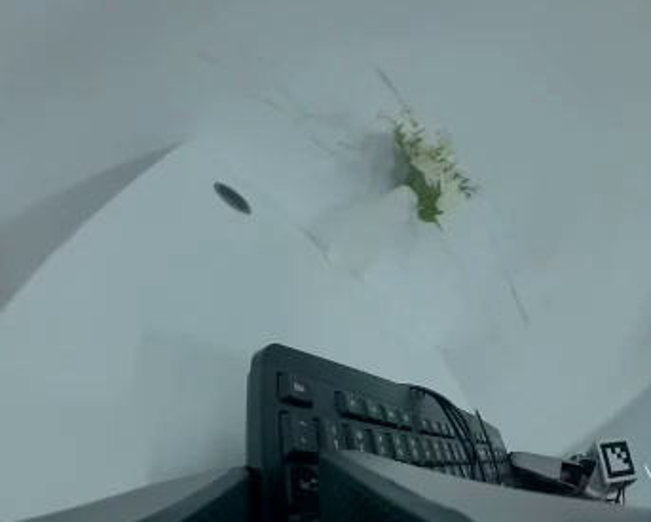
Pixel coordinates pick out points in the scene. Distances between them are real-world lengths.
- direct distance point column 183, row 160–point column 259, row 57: 22 centimetres.
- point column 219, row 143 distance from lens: 47 centimetres.
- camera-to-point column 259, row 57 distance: 43 centimetres.
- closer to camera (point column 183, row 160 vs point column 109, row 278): Point column 109, row 278.
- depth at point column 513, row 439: 193 centimetres.
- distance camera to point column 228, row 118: 46 centimetres.
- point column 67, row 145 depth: 38 centimetres.
